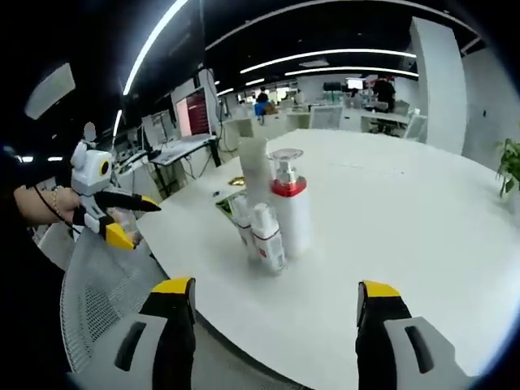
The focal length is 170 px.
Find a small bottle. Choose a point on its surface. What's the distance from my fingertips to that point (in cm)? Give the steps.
Where the fingertips would meet: at (283, 270), depth ~ 12.8 cm
Small bottle: at (266, 227), depth ~ 20.1 cm
Ahead = object depth - fingertip depth = 20.1 - 12.8 = 7.3 cm
Right of the fingertips ~ -1.5 cm
Down from the fingertips ~ -2.3 cm
Distance = sqrt(ahead**2 + right**2 + down**2) = sqrt(7.3**2 + (-1.5)**2 + (-2.3)**2) = 7.8 cm
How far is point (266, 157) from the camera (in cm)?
20.5
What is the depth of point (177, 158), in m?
0.587
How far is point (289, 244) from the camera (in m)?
0.246
